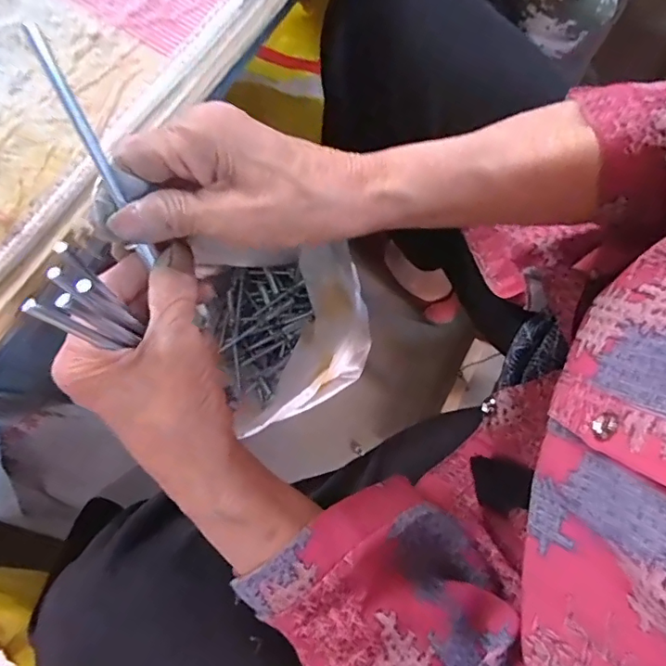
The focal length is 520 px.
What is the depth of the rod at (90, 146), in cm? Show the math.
Opposite edges: (31, 23), (154, 265)
Physical span ≈ 12.3 cm
Span in the image = √((154 - 31)² + (265 - 23)²) = 271 px
Depth = focal length · physical span / span in the image = 520 · 12.3 / 271 = 23.6 cm
